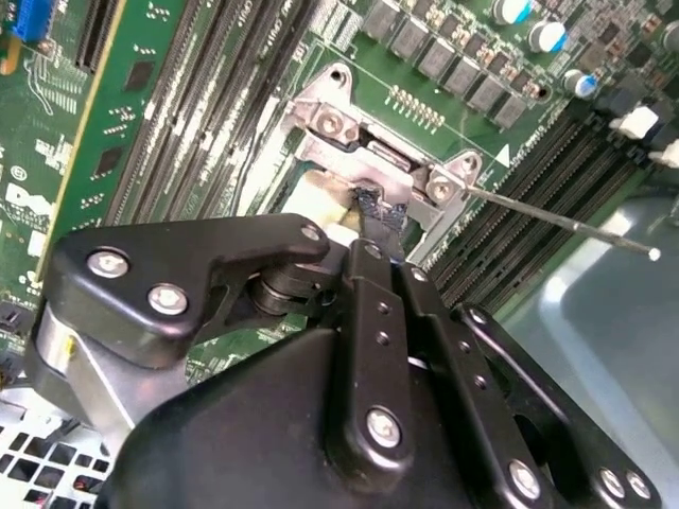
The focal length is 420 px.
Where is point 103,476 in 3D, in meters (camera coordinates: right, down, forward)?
(-0.135, 0.129, 0.239)

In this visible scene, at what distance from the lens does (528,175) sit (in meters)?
0.152

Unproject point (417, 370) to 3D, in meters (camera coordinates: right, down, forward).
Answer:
(0.017, 0.026, 0.091)

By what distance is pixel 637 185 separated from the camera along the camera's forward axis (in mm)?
158

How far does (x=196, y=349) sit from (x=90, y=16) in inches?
5.43

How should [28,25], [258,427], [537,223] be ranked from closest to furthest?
[258,427], [28,25], [537,223]

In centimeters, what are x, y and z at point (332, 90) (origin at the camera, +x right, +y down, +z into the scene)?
(-0.2, -5.3, 13.7)

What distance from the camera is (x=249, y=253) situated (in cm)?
9.3

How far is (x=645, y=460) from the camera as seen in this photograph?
4.73 inches

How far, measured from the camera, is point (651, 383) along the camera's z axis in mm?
129

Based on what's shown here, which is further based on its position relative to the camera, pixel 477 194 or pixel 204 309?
pixel 477 194

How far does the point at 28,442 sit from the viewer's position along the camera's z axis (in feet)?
0.761

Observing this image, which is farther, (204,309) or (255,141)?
(255,141)

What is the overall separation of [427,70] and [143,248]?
9.9cm

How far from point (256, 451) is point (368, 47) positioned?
0.120 meters

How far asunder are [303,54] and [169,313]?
98 mm

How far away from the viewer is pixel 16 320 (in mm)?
184

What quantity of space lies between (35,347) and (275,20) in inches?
4.21

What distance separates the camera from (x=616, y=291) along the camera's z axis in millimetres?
154

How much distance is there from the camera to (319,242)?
0.112 m

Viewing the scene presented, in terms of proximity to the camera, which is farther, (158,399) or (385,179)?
(385,179)

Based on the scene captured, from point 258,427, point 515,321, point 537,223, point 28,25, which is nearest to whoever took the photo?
point 258,427

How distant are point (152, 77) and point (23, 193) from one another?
0.241 ft
